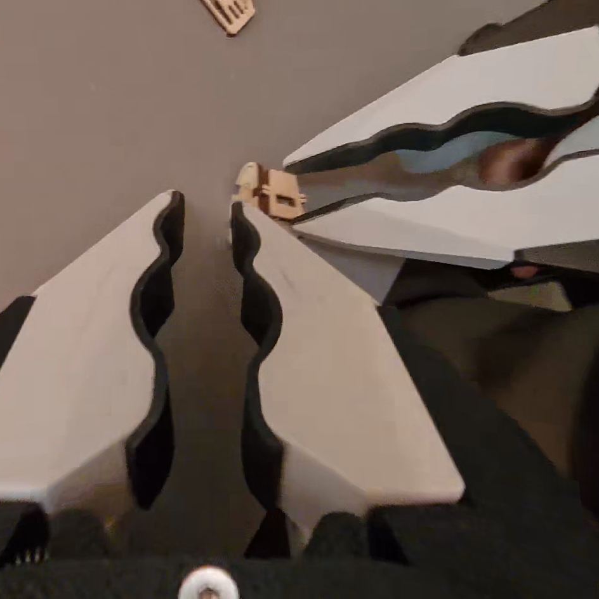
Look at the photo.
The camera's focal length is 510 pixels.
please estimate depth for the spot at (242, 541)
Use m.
0.157
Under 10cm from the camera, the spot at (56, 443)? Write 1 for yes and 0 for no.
1
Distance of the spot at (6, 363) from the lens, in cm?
7.6
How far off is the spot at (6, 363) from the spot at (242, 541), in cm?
10.5
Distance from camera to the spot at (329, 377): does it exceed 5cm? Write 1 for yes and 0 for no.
1
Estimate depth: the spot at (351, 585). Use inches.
2.2
